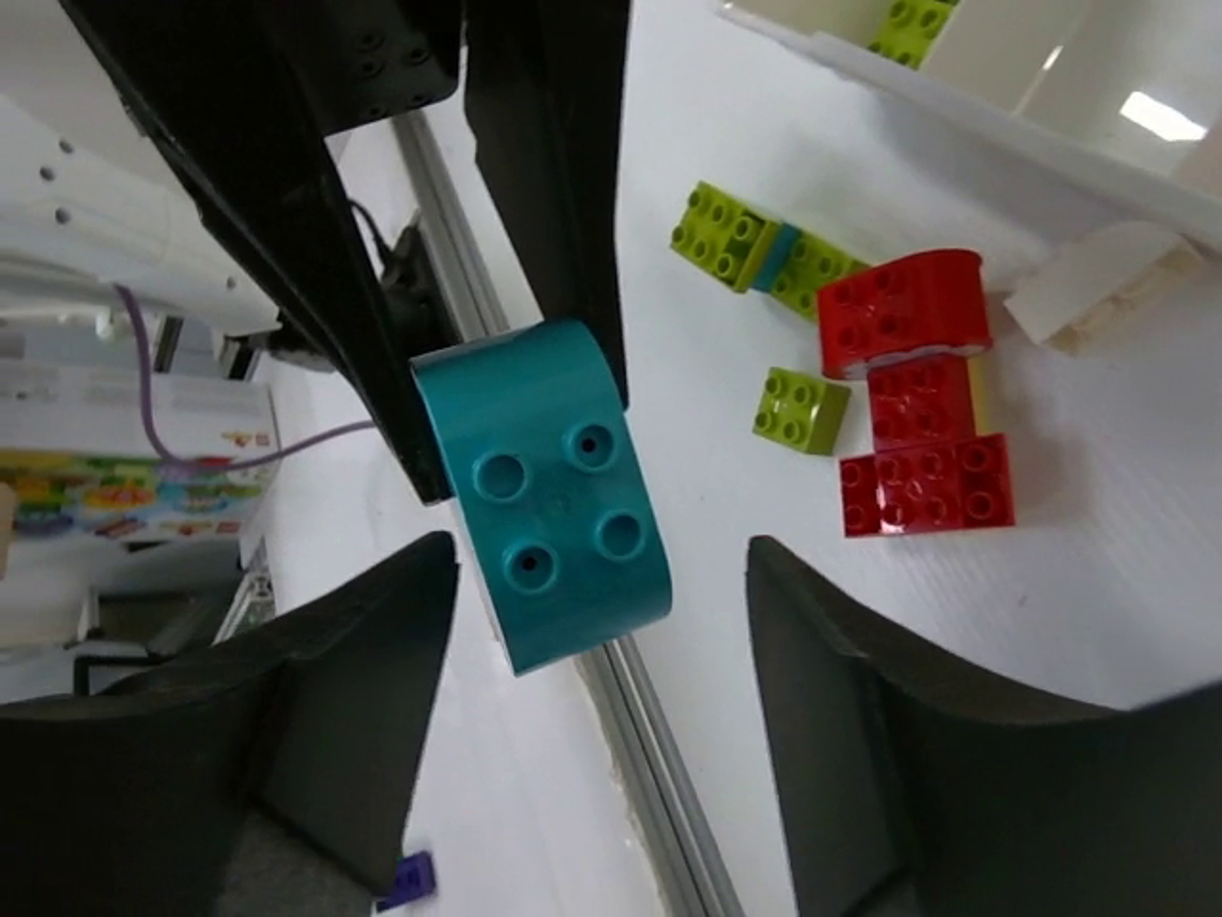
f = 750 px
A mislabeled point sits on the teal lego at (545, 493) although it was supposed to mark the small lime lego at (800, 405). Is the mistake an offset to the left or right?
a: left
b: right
a
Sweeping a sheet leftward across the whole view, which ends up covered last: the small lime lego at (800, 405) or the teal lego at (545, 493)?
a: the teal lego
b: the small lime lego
a
